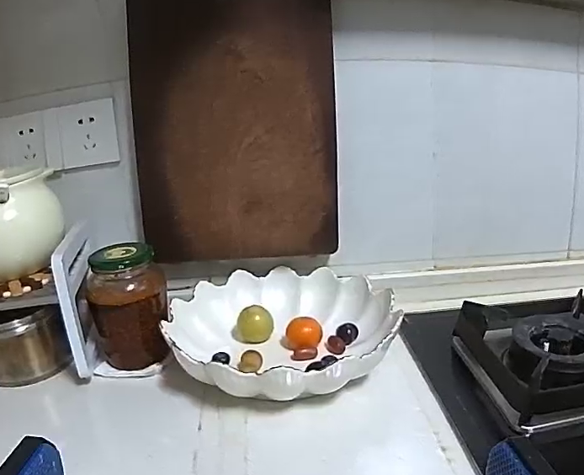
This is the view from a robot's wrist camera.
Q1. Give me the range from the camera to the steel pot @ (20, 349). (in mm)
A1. Estimated at 567 millimeters.

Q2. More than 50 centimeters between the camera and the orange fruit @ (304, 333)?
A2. yep

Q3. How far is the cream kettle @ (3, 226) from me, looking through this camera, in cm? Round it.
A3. Depth: 55 centimeters.

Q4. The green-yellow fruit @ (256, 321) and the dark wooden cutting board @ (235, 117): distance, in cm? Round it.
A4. Straight line: 27 centimeters.

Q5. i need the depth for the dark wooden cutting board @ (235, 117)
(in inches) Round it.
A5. 26 inches from the camera.

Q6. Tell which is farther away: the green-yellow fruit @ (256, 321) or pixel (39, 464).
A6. The green-yellow fruit @ (256, 321), by depth.

